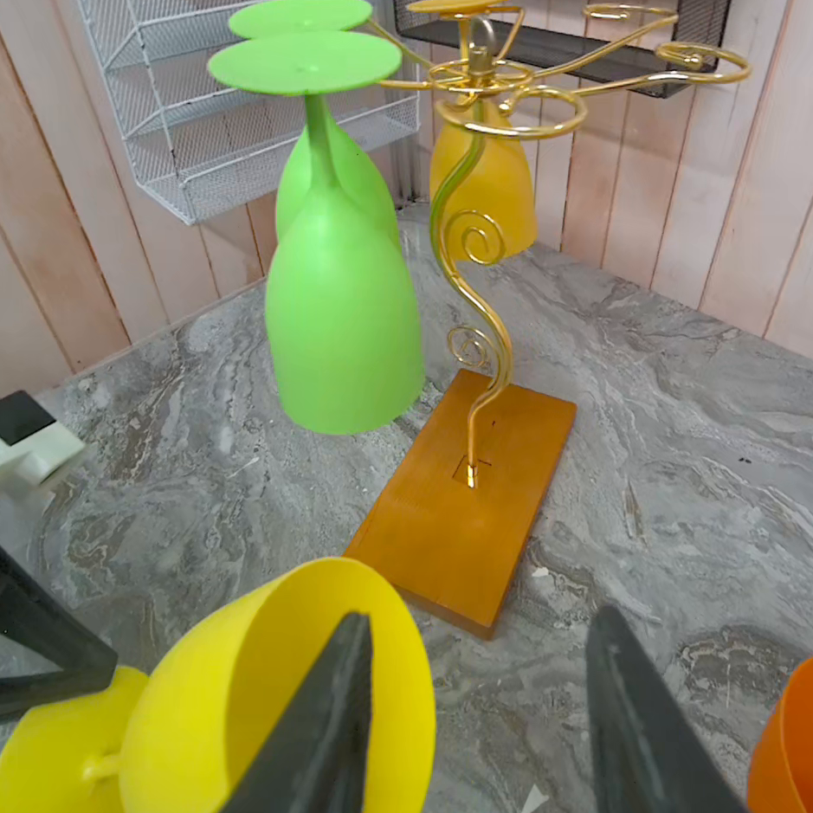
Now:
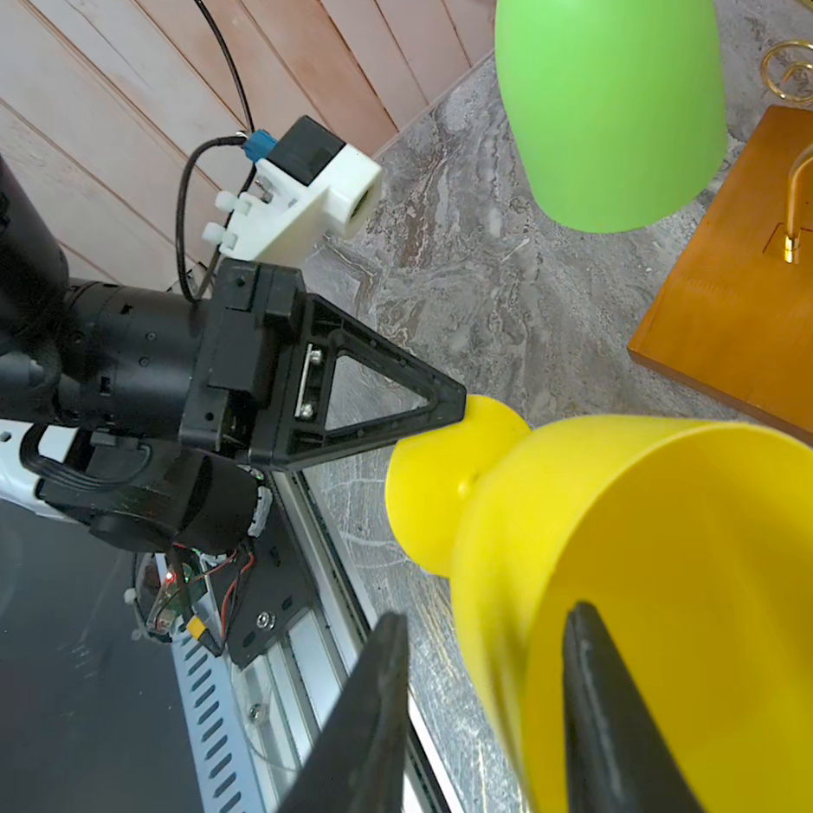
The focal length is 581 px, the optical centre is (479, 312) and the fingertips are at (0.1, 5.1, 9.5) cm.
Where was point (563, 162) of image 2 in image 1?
[312, 379]
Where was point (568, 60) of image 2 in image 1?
[323, 310]
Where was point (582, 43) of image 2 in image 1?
[332, 301]
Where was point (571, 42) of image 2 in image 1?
[324, 299]
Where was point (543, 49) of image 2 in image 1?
[306, 301]
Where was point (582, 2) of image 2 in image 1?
[333, 276]
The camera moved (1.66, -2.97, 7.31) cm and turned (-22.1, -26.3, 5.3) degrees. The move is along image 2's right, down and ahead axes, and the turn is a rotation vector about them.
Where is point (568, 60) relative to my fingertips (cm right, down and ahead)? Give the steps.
In image 1: (323, 310)
Lens distortion: small, but non-square pixels can throw off triangulation
Depth by eye ≈ 18.7 cm
Right of the camera ≈ 2.9 cm
Down from the camera ≈ -7.6 cm
Offset = (right, down, depth) - fingertips = (2.9, -7.6, 18.7) - (0.1, 5.1, 9.5) = (2.8, -12.7, 9.2) cm
Between the fingers? no
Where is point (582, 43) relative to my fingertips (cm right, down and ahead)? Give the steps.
In image 1: (332, 301)
Lens distortion: small, but non-square pixels can throw off triangulation
Depth by eye ≈ 18.4 cm
Right of the camera ≈ 3.3 cm
Down from the camera ≈ -8.0 cm
Offset = (right, down, depth) - fingertips = (3.3, -8.0, 18.4) - (0.1, 5.1, 9.5) = (3.2, -13.1, 8.9) cm
Between the fingers? no
